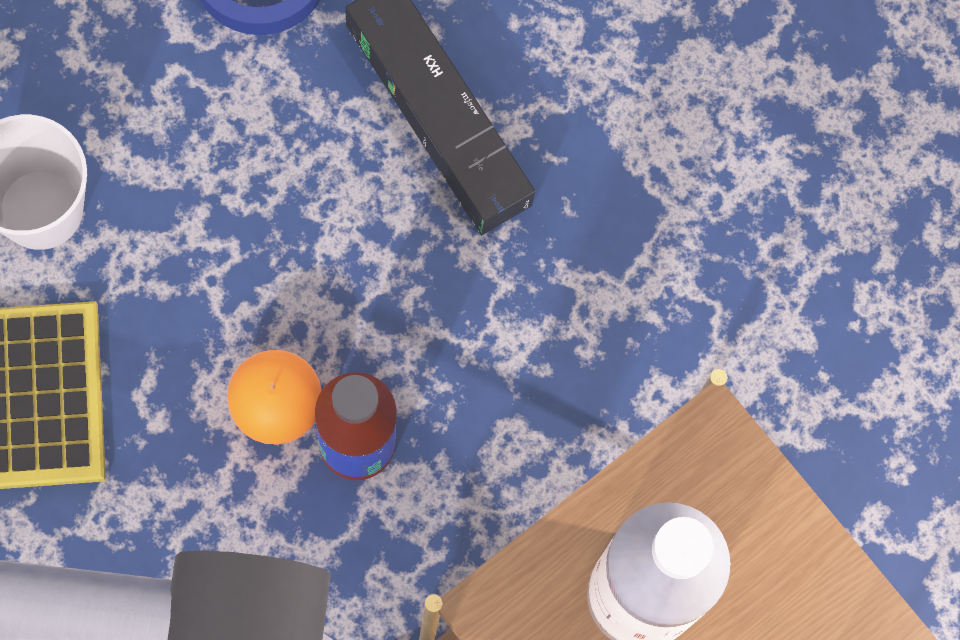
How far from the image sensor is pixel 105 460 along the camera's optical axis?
167.3 cm

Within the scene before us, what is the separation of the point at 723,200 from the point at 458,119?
0.681 ft

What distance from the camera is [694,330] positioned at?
5.623 feet

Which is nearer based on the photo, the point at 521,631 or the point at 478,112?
the point at 521,631

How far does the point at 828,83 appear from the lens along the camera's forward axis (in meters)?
1.764

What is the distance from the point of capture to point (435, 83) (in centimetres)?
170.8

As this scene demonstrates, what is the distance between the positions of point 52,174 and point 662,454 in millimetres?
559

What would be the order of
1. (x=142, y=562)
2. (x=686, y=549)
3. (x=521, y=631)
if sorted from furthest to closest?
(x=142, y=562)
(x=521, y=631)
(x=686, y=549)

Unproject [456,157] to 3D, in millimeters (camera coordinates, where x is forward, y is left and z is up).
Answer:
(1696, 17, 118)

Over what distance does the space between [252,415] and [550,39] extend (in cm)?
37.3

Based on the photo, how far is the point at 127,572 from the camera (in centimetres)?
165.5

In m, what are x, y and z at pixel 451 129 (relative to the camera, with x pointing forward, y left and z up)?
(1.700, 0.021, 0.138)

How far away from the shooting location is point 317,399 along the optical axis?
1.577 m

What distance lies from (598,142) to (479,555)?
322mm

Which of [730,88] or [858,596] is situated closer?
[858,596]

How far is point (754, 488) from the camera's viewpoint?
4.599 feet

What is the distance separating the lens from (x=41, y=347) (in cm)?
167.3

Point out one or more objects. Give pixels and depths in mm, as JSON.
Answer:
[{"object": "box", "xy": [441, 110], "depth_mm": 1704}]
